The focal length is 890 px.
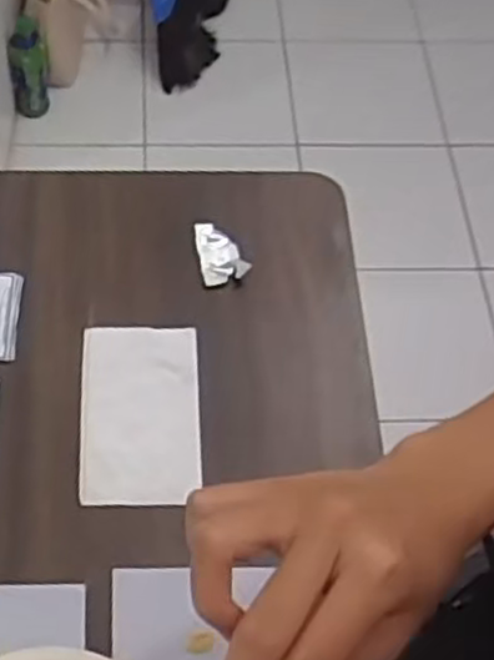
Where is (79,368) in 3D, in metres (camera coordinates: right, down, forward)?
(-0.126, 0.029, 0.661)

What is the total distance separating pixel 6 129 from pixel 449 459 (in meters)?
1.558

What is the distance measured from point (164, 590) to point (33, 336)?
0.215m

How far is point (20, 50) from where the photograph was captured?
168.3 centimetres

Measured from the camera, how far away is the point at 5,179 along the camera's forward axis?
746 millimetres

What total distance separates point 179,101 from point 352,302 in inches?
49.07

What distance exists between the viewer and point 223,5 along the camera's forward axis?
2047 millimetres

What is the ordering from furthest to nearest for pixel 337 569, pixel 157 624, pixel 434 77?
pixel 434 77 > pixel 157 624 > pixel 337 569

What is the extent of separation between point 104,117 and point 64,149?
0.107m

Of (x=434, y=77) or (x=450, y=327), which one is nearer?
(x=450, y=327)

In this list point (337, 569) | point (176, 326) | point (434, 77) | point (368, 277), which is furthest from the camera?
point (434, 77)

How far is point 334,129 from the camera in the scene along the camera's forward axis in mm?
1847

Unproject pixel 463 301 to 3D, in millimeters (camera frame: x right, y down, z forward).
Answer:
(402, -54, 1720)

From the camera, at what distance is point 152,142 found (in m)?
1.816

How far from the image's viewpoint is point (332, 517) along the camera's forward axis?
299 millimetres

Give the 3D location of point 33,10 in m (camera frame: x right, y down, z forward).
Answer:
(-0.405, -0.606, 1.662)

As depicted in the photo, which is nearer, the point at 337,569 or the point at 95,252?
the point at 337,569

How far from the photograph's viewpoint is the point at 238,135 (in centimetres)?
182.2

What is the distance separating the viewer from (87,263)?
0.695 meters

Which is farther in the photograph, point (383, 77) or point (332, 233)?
point (383, 77)

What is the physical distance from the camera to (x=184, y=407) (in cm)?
65.1

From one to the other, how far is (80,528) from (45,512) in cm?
2.7

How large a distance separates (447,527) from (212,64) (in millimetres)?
1731
